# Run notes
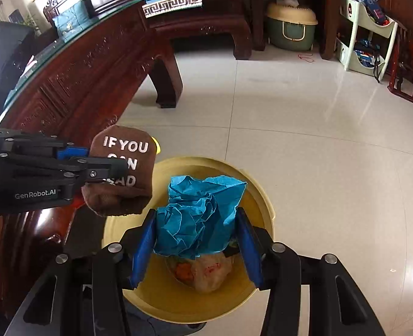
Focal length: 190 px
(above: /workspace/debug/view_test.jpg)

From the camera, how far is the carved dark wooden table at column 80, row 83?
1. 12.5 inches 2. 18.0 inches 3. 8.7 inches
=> 1. 12.5 inches
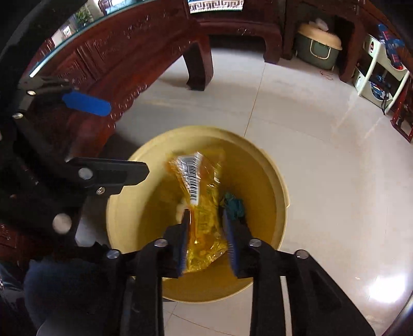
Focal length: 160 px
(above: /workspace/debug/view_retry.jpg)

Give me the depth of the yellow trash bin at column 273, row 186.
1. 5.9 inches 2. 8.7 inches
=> 2. 8.7 inches
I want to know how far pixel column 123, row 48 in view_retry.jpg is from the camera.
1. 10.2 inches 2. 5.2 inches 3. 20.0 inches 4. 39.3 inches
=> 1. 10.2 inches
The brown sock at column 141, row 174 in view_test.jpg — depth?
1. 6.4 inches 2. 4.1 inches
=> 1. 6.4 inches
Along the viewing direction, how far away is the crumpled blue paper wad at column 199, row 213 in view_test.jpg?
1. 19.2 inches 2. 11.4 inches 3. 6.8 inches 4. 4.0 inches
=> 4. 4.0 inches
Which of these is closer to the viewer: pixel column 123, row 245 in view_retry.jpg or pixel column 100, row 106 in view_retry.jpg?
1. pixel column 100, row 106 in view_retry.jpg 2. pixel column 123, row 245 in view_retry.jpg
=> 1. pixel column 100, row 106 in view_retry.jpg
